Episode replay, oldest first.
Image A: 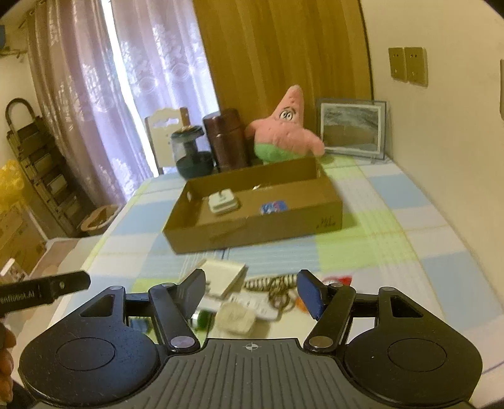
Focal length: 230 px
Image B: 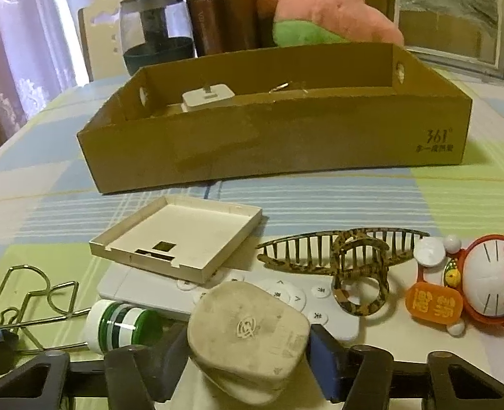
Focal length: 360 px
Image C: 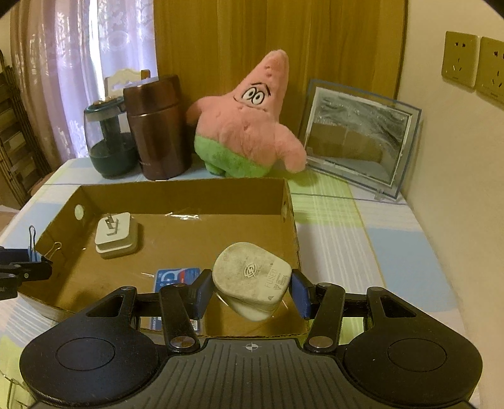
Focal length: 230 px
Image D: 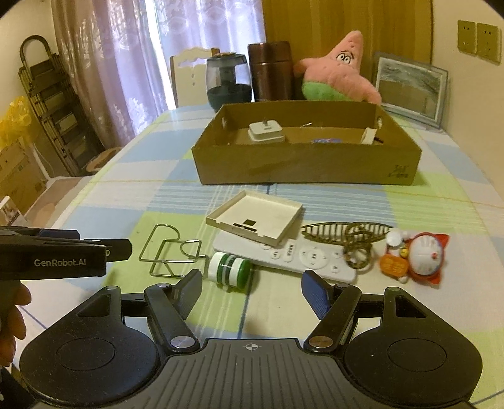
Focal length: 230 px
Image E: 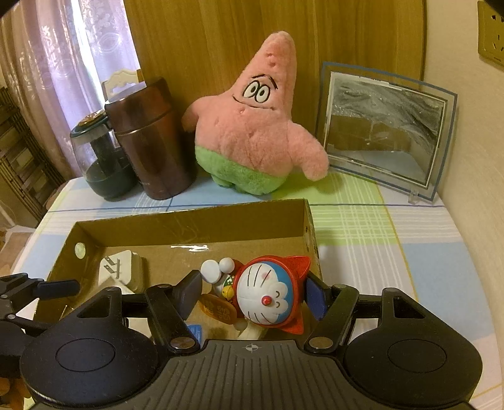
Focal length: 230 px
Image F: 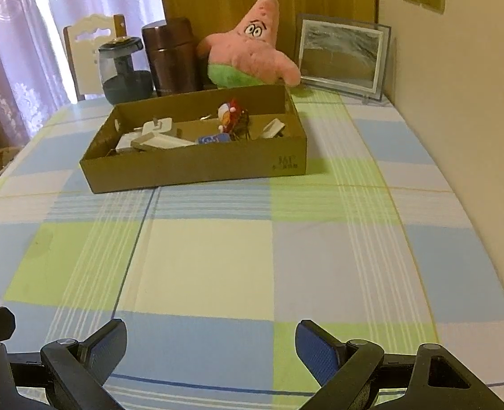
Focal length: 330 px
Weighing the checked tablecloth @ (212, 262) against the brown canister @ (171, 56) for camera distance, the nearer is the checked tablecloth.
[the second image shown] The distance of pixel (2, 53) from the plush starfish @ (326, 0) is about 1.684 metres.
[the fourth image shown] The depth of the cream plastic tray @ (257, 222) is 0.265 metres.
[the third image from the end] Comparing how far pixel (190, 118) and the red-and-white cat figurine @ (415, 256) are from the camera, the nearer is the red-and-white cat figurine @ (415, 256).
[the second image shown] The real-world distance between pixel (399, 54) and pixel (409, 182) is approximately 0.223 metres.
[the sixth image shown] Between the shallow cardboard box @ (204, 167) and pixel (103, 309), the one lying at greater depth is the shallow cardboard box @ (204, 167).
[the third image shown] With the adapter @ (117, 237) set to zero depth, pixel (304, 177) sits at 0.152 metres.
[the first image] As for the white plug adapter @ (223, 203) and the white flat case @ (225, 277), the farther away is the white plug adapter.
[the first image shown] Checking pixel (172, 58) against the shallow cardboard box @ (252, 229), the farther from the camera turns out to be pixel (172, 58).
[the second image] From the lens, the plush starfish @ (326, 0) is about 0.464 metres away.
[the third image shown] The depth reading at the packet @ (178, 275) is 0.232 metres.
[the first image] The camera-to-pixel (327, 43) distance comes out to 0.534 metres.
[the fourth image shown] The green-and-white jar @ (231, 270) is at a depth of 0.209 metres.
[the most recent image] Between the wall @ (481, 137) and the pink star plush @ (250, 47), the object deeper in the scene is the pink star plush.
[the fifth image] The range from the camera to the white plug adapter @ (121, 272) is 0.256 metres.
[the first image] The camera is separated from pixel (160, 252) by 0.478 metres.
